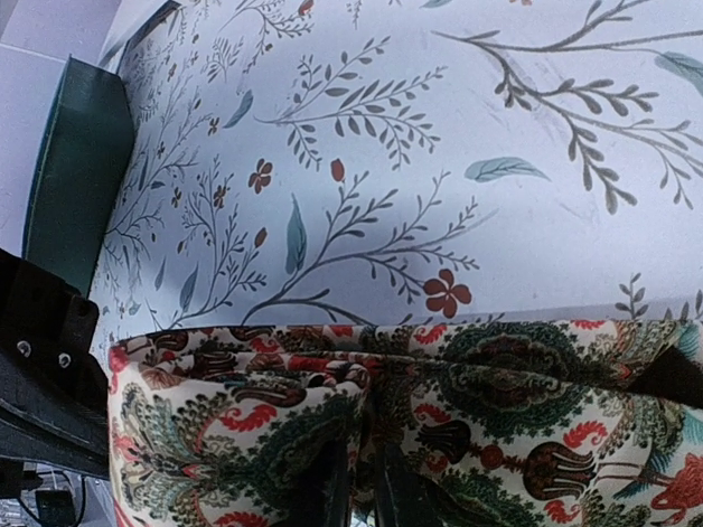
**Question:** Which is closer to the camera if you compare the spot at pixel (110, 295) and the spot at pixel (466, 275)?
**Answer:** spot at pixel (466, 275)

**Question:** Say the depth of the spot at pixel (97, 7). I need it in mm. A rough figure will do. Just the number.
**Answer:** 505

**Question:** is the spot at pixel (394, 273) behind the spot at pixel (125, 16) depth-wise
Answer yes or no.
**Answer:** no

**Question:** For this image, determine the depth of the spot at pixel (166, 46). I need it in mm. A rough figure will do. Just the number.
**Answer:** 301

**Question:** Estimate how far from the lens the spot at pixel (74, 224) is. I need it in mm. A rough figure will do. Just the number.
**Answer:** 307

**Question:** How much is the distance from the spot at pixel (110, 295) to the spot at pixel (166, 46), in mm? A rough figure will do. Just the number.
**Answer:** 248

